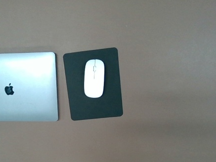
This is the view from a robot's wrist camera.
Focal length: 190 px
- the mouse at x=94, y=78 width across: 60 mm
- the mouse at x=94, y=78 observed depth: 572 mm
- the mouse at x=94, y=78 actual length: 114 mm
